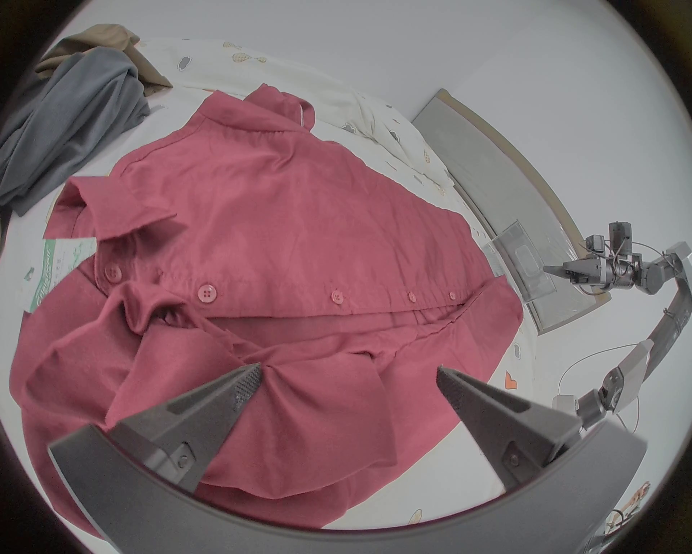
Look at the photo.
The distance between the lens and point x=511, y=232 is 41.4 centimeters.
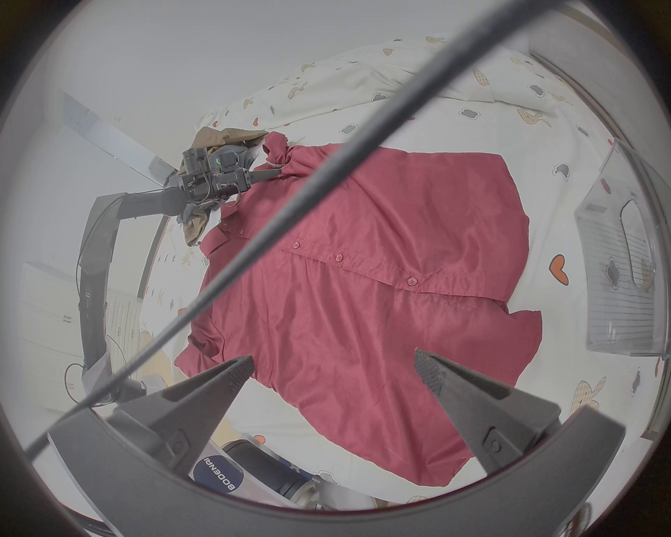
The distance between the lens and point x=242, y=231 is 40.2 centimeters.
